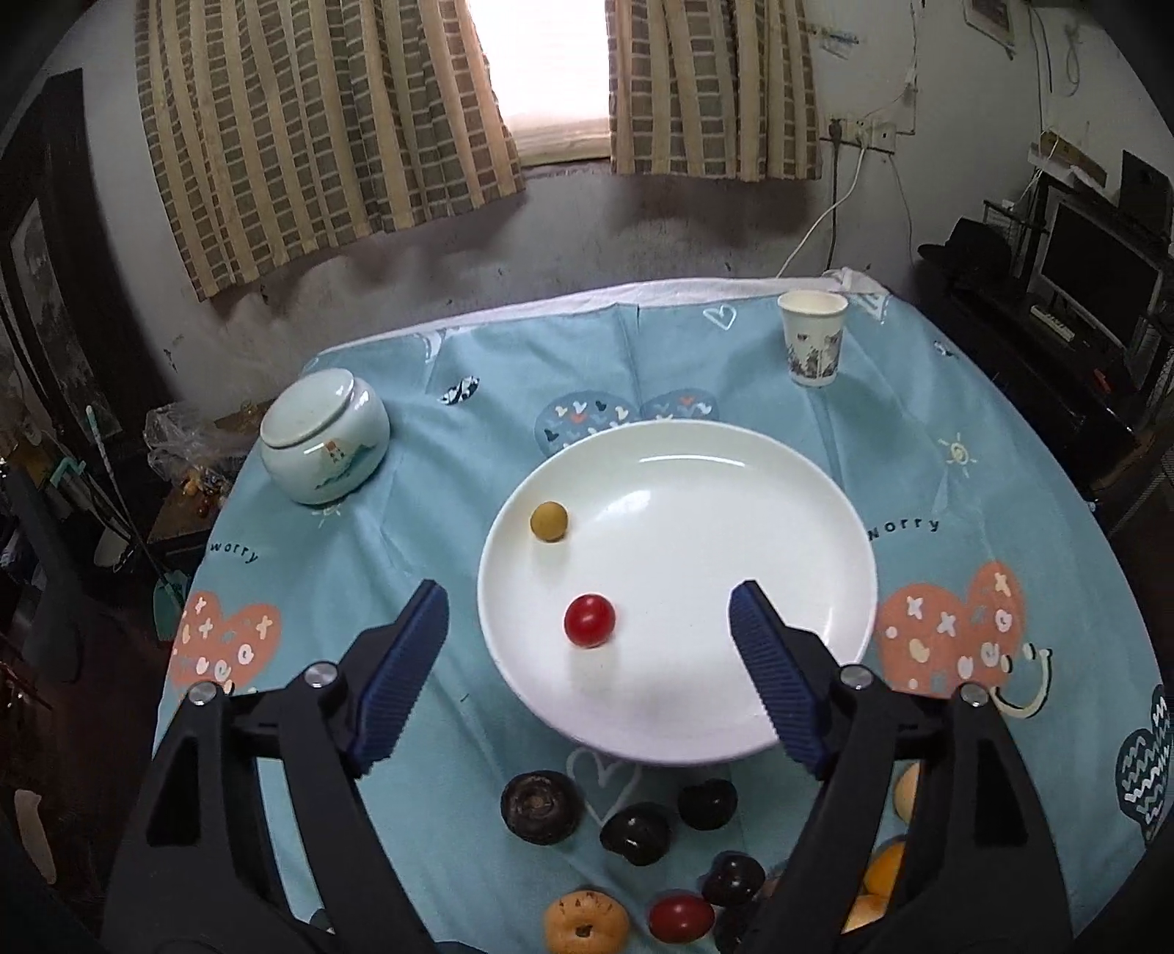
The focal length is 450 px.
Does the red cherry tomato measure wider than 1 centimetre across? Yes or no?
Yes
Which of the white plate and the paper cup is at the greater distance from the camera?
The paper cup
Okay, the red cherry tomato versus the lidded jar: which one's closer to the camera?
The red cherry tomato
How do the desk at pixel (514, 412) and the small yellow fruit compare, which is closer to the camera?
The small yellow fruit
